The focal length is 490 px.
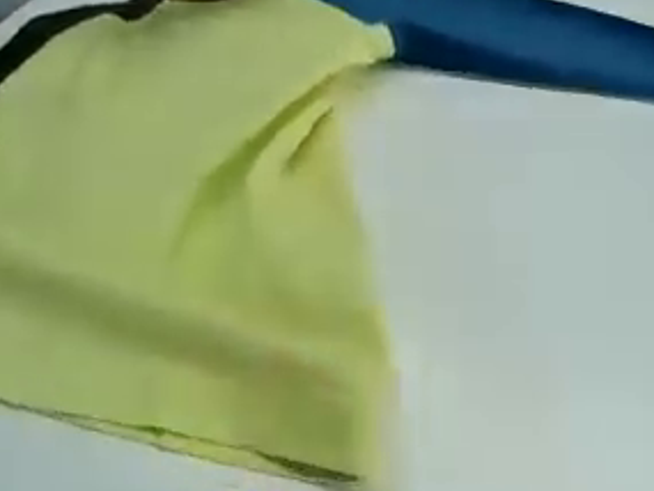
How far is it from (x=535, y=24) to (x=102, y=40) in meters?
0.330

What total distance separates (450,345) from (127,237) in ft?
0.462

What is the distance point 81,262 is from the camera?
0.641ft

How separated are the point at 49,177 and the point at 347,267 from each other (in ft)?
0.606

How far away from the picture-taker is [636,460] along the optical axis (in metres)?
0.114

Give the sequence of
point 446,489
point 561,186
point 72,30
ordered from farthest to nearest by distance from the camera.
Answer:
point 72,30 > point 561,186 > point 446,489

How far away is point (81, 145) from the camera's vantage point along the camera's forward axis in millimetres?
256

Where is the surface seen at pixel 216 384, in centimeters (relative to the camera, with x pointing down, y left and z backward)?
(4.4, 3.5, -14.8)

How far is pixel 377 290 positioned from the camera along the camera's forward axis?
0.549 feet

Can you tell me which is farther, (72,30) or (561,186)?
(72,30)

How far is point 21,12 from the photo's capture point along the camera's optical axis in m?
0.575

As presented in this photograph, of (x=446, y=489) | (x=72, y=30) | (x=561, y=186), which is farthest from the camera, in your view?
(x=72, y=30)

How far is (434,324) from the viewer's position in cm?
15.6

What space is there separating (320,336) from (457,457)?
59 millimetres

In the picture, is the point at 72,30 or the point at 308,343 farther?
the point at 72,30

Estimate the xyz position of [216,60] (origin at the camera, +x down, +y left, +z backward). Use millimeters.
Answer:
(-115, 68, -281)

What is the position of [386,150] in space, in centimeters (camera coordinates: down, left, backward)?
(-4.3, -2.6, -21.4)

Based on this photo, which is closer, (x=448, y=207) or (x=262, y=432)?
(x=262, y=432)

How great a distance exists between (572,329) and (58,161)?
272 millimetres

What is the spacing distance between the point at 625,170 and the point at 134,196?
22.6cm

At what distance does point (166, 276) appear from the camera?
0.181 metres

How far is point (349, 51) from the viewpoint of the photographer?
242 millimetres

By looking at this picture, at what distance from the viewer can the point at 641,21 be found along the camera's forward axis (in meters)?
0.286
